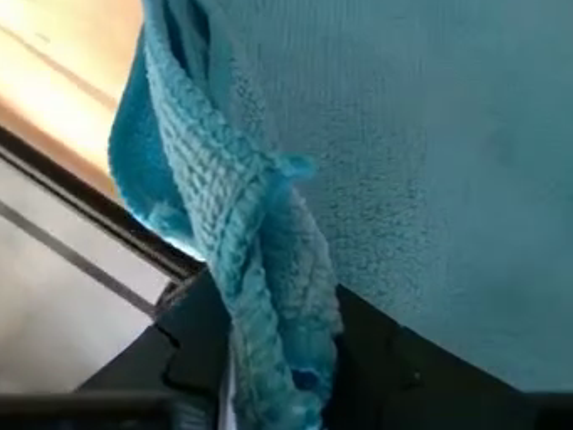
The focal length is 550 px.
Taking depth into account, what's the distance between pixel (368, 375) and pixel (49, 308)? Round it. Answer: 237 centimeters
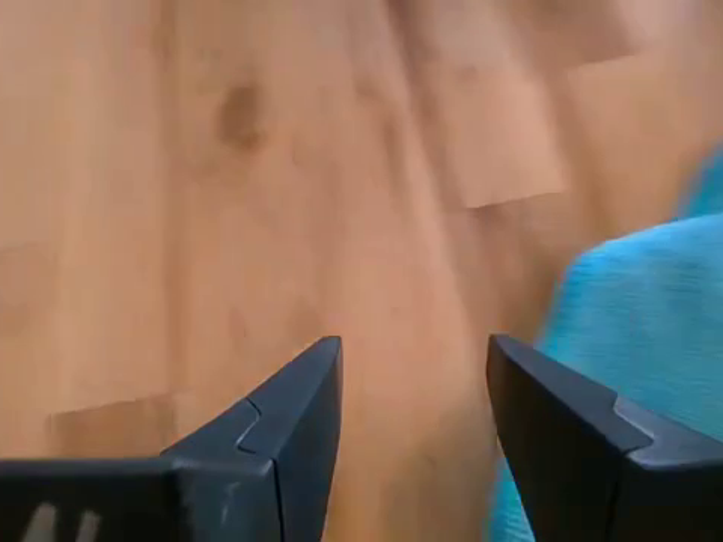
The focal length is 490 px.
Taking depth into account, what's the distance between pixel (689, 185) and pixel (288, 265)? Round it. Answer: 13 centimeters
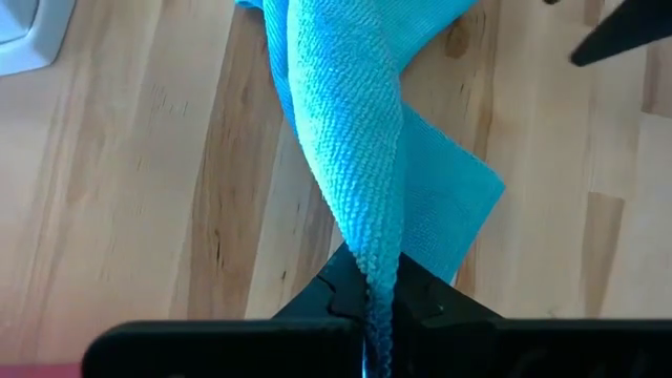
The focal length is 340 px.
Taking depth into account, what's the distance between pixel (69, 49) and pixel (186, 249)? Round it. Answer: 14 centimeters
